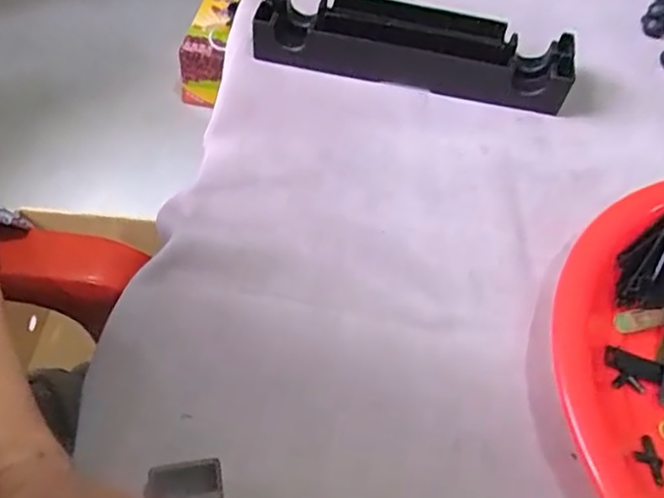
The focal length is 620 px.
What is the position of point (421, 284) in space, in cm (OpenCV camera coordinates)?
(4.2, 1.7, 30.0)

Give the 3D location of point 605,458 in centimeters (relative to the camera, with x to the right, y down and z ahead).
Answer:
(11.2, 8.5, 26.3)

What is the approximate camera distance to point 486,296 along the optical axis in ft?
0.990

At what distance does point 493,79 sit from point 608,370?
18.8 centimetres

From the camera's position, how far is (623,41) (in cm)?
47.1

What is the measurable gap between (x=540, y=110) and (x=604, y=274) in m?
0.135

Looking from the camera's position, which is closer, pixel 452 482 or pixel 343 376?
pixel 452 482

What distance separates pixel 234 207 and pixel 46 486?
15.5 cm

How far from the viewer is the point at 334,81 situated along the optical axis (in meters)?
0.400

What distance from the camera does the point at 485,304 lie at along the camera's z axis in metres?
0.299

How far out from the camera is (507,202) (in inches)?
13.67

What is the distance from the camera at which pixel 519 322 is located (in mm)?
295

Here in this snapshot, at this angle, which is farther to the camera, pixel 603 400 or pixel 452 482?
pixel 603 400

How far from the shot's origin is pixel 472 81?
387mm

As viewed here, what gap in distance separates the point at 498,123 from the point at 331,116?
0.340 feet

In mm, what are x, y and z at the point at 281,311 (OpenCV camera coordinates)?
(-23, 29, 288)

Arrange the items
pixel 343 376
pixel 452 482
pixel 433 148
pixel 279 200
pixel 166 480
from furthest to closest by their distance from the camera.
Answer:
1. pixel 433 148
2. pixel 279 200
3. pixel 343 376
4. pixel 452 482
5. pixel 166 480

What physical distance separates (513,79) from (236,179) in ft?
0.598

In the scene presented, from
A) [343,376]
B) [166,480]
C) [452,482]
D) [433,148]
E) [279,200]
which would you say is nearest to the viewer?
[166,480]

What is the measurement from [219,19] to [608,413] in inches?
41.22

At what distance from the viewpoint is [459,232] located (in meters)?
0.324

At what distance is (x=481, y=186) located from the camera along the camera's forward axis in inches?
13.75

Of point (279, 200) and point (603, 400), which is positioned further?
point (279, 200)
